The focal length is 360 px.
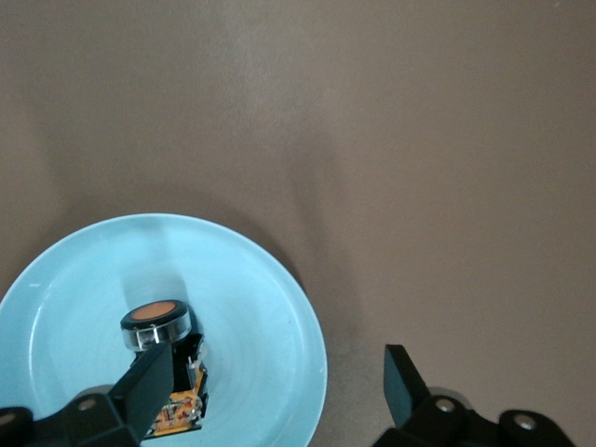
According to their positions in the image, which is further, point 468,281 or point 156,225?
point 468,281

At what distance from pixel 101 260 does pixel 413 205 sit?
18.6cm

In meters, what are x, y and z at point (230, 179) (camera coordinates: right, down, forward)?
(-0.041, -0.028, 0.210)

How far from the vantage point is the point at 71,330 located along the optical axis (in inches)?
8.20

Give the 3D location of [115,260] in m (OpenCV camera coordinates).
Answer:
(-0.106, 0.019, 0.205)

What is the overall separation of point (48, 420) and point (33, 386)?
0.135 m

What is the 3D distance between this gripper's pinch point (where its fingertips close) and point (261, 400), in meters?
0.076

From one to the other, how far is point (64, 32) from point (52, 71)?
2.2 centimetres

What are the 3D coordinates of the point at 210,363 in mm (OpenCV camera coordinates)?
(-55, 83, 219)

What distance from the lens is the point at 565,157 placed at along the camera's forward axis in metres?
0.227

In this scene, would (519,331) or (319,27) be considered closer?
(319,27)

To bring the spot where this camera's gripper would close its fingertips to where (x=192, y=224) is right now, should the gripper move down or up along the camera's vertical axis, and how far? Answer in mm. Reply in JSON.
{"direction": "up", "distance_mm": 64}

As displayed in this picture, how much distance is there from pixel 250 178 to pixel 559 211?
198 mm

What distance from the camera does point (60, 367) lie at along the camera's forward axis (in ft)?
0.690

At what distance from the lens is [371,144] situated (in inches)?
8.48

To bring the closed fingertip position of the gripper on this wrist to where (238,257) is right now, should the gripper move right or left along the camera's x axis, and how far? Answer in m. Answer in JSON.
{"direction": "left", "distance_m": 0.026}

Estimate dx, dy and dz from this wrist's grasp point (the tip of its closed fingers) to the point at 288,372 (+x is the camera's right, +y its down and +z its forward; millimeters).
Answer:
(3, 27, 57)

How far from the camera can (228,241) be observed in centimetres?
20.5

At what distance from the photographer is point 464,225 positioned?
0.743ft

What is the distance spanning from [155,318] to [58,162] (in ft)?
0.342

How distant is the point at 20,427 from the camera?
3.76 inches

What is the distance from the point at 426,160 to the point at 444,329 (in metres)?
0.109

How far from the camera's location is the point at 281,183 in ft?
0.700

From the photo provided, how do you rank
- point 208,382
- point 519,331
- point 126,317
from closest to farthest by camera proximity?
1. point 126,317
2. point 208,382
3. point 519,331

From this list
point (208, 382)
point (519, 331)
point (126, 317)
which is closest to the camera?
point (126, 317)

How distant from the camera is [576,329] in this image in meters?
0.241

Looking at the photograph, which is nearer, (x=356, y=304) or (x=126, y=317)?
(x=126, y=317)
